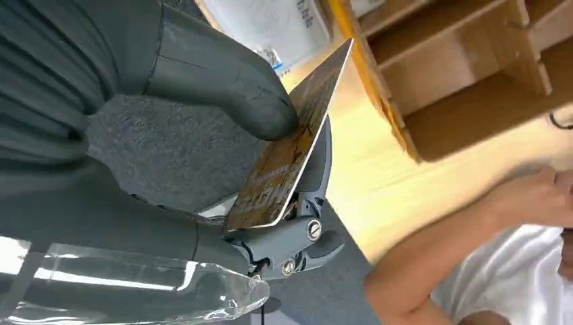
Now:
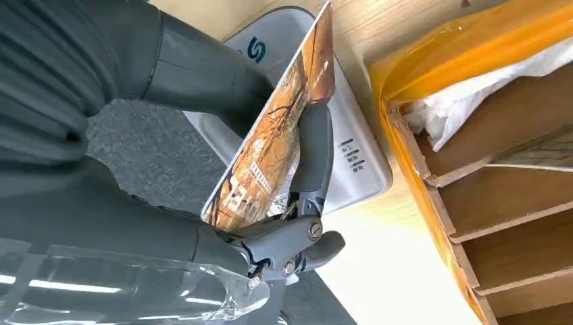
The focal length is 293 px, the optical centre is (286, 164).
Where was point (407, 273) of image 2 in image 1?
[352, 132]
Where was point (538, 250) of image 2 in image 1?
[407, 42]
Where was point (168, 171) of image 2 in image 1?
[136, 122]
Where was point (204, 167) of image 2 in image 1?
[173, 116]
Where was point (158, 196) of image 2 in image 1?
[128, 149]
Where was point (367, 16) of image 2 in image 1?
out of view
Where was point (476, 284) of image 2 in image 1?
[375, 62]
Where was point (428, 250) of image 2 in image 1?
[364, 109]
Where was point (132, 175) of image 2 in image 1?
[99, 129]
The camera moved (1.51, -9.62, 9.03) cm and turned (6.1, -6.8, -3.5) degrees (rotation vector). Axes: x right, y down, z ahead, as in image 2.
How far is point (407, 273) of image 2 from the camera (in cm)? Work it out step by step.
Same point in image 1: (352, 132)
Lens distortion: small
With the camera's turn undone = (352, 132) rotated by (-6.1, 6.8, 3.5) degrees = (390, 168)
Parallax in y = 168 - 273 = -105 px
Pixels from centre = 168 - 164 = 4 px
Depth = (focal length · move down - pixels from centre · move ahead) / parallax = (293 · (-9.62) - 4 · 9.03) / (-105) = (-2818.66 - 36.12) / (-105) = -2854.78 / (-105) = 27.2 cm
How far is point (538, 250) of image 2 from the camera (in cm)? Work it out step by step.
Same point in image 1: (407, 42)
Lens distortion: small
With the camera's turn undone = (407, 42) rotated by (-6.1, 6.8, 3.5) degrees = (451, 80)
Parallax in y = 80 - 250 = -170 px
Pixels from centre = 80 - 164 = -84 px
Depth = (focal length · move down - pixels from centre · move ahead) / parallax = (293 · (-9.62) - (-84) · 9.03) / (-170) = (-2818.66 - (-758.52)) / (-170) = -2060.14 / (-170) = 12.1 cm
